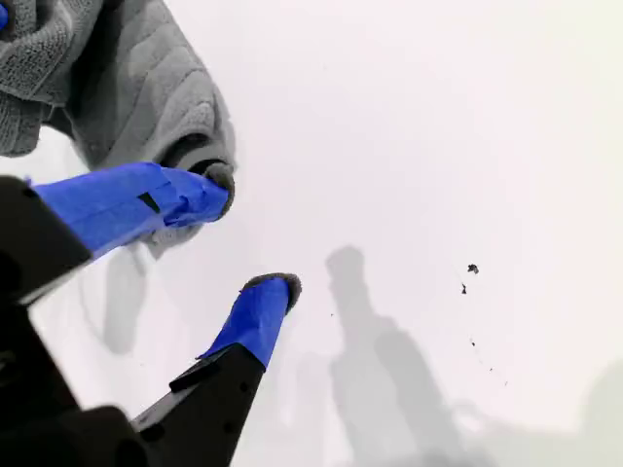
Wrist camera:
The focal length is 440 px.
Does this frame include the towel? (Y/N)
Y.
